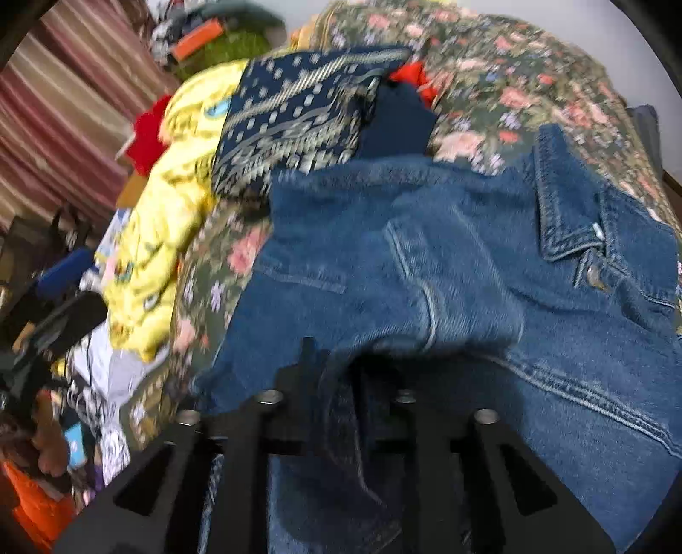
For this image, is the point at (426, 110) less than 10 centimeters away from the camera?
No.

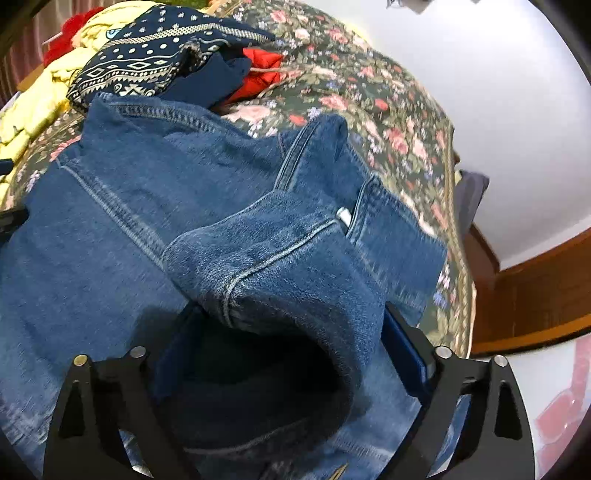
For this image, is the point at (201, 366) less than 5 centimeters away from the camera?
No.

